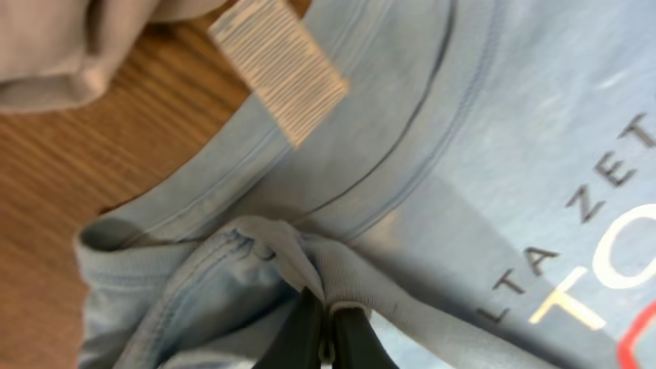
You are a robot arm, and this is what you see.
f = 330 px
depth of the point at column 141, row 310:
133 millimetres
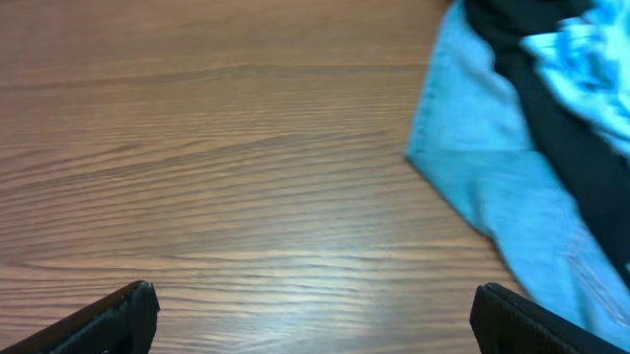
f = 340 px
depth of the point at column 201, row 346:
273 millimetres
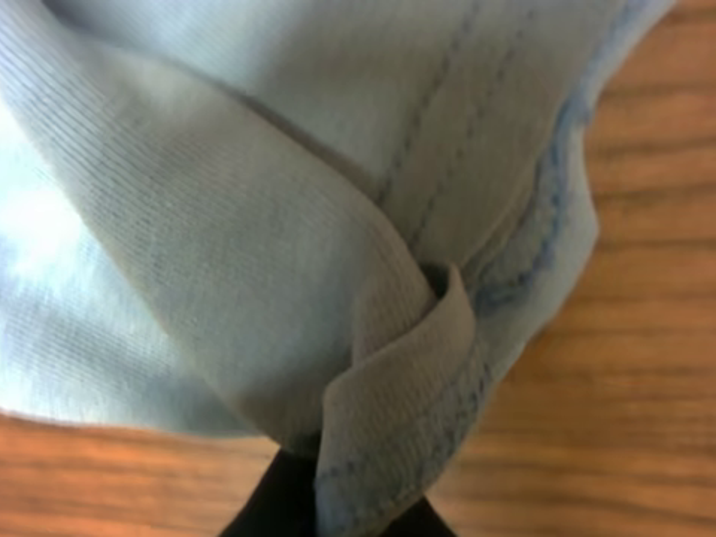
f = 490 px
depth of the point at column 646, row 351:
101 millimetres
